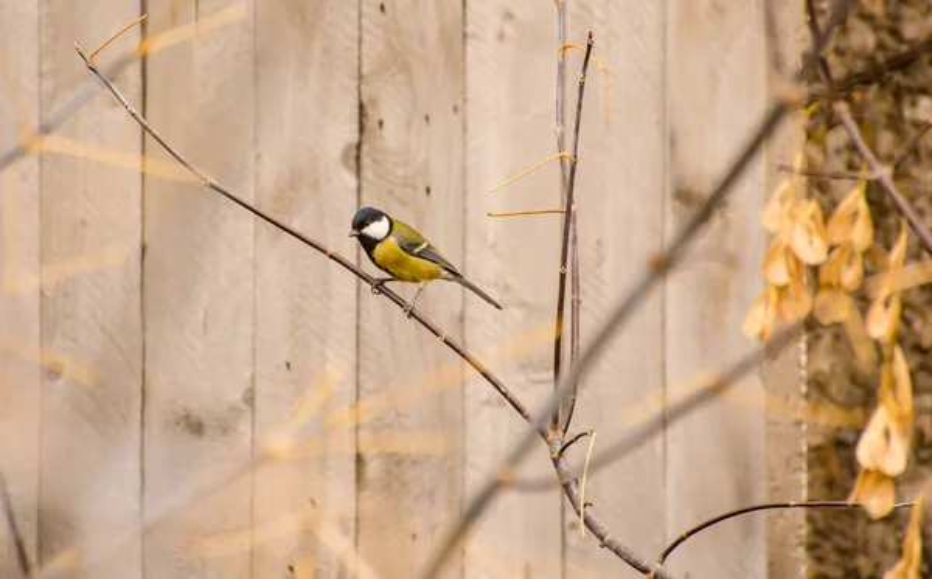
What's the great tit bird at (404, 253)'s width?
0.059 m

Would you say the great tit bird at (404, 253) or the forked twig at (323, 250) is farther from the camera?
The great tit bird

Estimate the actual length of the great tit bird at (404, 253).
0.140 m

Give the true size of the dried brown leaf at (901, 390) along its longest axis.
0.043 m

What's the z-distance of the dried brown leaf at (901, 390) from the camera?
0.816 m

